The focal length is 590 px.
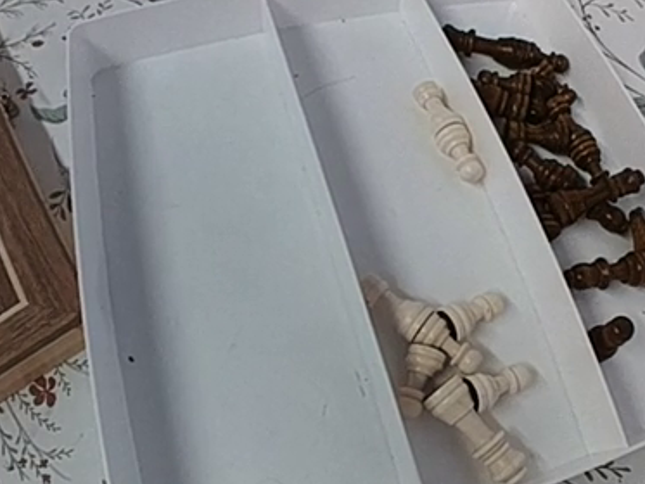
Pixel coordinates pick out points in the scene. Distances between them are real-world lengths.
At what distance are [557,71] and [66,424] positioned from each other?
0.989 feet

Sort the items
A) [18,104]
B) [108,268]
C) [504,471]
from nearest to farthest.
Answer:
1. [504,471]
2. [108,268]
3. [18,104]

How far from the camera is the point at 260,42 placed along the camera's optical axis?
0.31 meters

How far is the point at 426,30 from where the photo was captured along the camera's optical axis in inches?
11.55

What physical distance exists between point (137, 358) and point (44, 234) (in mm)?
66

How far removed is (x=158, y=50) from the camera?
303 millimetres

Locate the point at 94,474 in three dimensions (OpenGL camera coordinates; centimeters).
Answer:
(-9.2, -9.2, -21.1)

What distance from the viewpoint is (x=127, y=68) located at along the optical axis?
0.30 m

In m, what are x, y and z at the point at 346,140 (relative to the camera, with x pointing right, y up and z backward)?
(0.012, 0.049, -0.281)

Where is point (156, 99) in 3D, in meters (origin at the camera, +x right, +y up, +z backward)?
(-0.086, 0.074, -0.292)

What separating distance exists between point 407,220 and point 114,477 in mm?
163

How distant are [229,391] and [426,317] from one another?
83 millimetres

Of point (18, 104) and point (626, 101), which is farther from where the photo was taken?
point (18, 104)

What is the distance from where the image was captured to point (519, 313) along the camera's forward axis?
9.62 inches

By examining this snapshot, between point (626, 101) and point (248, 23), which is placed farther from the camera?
point (248, 23)

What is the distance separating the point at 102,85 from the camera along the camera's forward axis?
29.7cm

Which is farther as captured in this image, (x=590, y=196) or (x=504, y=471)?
(x=590, y=196)

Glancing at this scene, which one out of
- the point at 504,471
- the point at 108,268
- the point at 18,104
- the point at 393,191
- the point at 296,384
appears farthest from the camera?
the point at 18,104

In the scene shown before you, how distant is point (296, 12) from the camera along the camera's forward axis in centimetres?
30.8

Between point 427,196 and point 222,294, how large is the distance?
103 mm

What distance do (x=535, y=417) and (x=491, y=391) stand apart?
0.093 feet

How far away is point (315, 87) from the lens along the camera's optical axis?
296 mm

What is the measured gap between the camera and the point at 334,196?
26.7 centimetres
